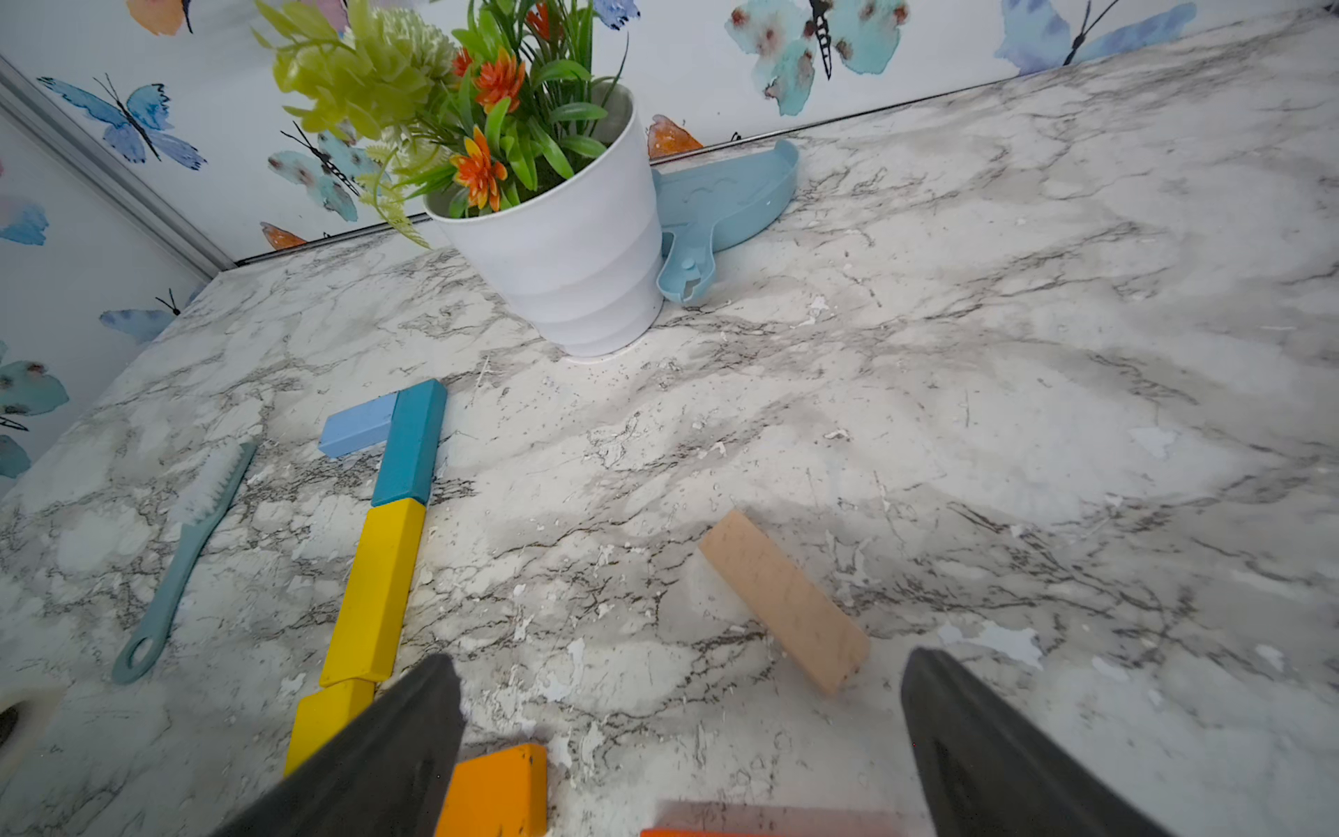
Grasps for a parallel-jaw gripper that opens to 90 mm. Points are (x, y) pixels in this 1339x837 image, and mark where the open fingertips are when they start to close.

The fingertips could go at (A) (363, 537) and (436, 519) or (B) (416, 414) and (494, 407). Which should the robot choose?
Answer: A

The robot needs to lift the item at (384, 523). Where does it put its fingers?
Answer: [[353, 536], [450, 501]]

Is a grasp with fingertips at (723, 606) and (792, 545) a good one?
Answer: Yes

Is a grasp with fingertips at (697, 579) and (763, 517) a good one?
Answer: Yes

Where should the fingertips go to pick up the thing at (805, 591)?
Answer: [[738, 640], [816, 557]]

